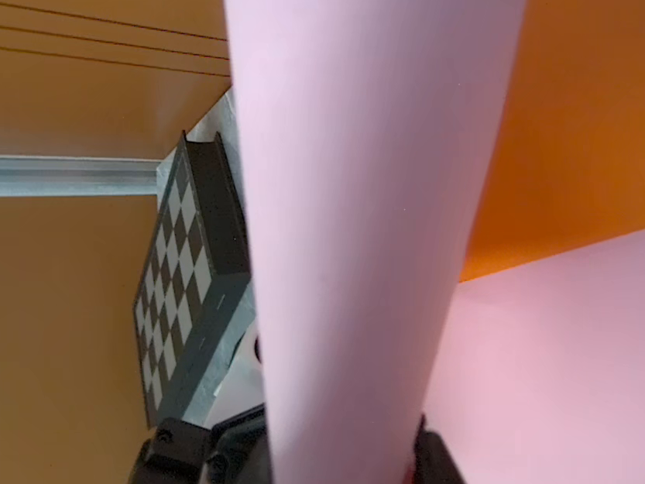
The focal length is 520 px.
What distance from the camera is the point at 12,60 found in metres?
0.456

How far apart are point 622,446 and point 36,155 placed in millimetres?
739

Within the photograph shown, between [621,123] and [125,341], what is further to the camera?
[125,341]

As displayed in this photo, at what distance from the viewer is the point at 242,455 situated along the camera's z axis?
0.833 feet

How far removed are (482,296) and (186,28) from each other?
0.331 m

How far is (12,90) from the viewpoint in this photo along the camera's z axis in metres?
0.516

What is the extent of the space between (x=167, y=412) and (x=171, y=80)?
1.161 ft

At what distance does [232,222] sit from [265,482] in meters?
0.407

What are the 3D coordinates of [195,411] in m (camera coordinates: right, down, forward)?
(-0.142, 0.174, 0.631)

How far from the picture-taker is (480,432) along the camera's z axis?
0.818 ft

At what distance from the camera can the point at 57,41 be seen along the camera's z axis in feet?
1.429

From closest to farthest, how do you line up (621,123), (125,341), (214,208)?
(621,123) → (214,208) → (125,341)

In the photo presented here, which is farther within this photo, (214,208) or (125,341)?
(125,341)

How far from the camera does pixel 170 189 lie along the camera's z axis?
1.857ft

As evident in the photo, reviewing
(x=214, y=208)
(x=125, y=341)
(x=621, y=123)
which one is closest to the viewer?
(x=621, y=123)

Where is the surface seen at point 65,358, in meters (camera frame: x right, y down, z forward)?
(-0.348, 0.141, 0.760)

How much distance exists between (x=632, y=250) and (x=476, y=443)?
0.382 ft

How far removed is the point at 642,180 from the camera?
17.4 cm

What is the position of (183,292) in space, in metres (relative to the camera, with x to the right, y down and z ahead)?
(-0.135, 0.042, 0.533)

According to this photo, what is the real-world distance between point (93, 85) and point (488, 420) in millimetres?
470

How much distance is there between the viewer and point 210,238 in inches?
18.38

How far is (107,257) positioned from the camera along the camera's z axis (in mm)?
799
